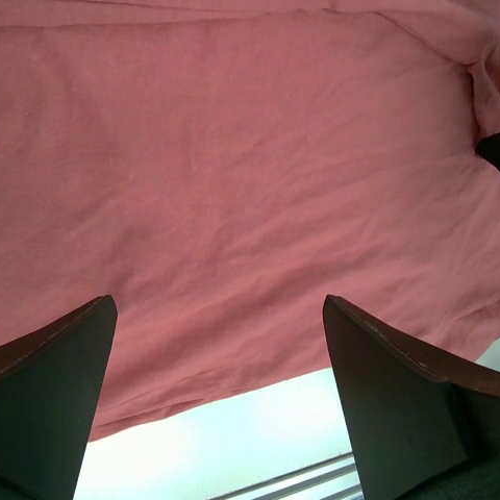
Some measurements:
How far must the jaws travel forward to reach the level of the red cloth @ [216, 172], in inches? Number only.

4.5

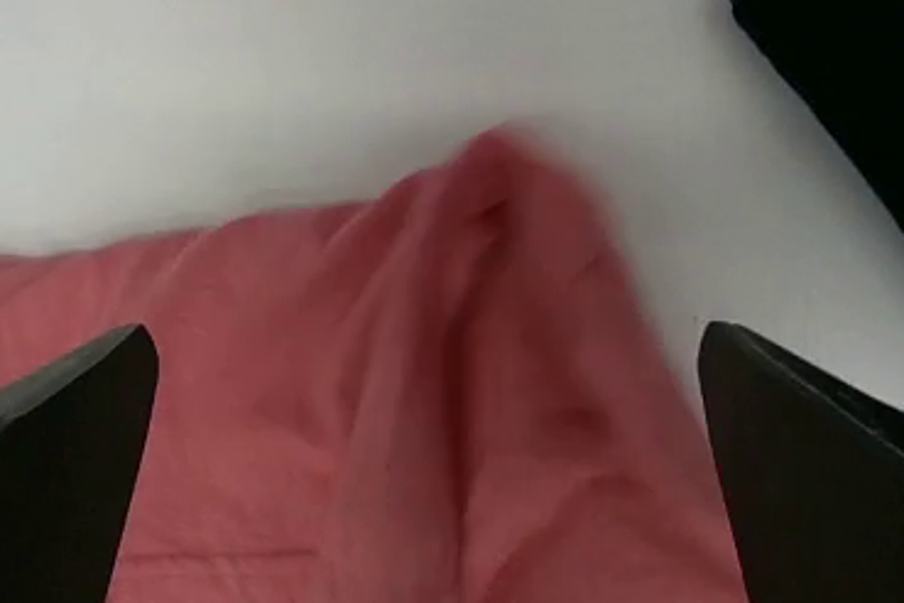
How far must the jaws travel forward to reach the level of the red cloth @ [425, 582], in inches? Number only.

0.5

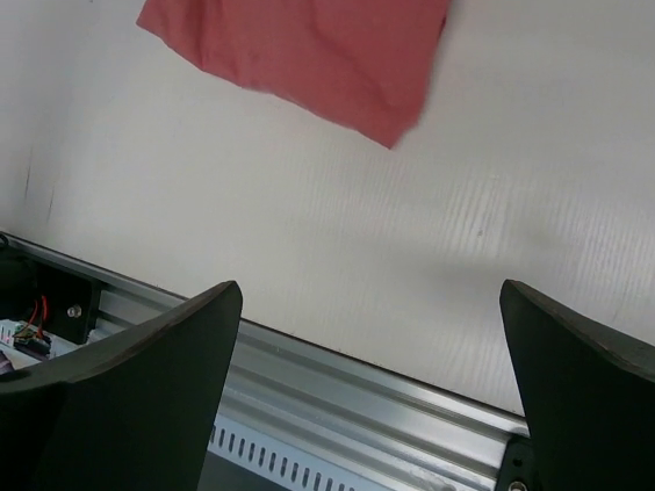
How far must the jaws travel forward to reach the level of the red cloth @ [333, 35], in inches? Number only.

10.2

